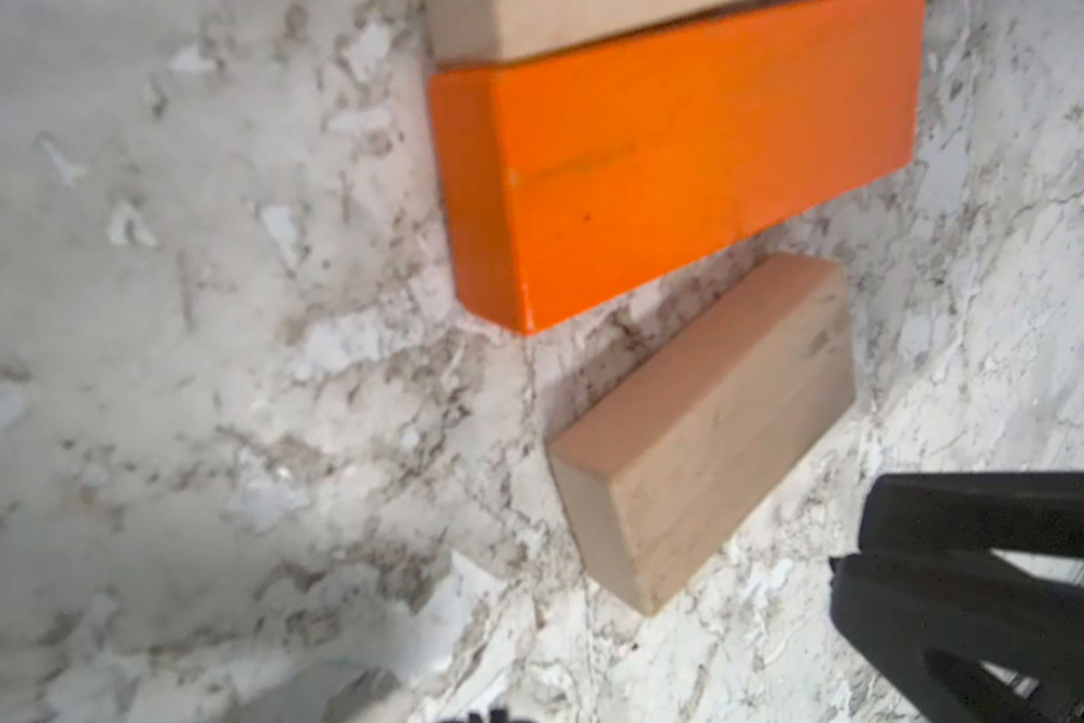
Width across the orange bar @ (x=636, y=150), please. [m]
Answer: 0.029 m
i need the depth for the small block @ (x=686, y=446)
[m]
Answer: 0.109 m
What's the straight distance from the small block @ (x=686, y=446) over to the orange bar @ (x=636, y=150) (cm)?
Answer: 4.3 cm
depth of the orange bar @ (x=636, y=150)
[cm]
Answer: 8.9 cm
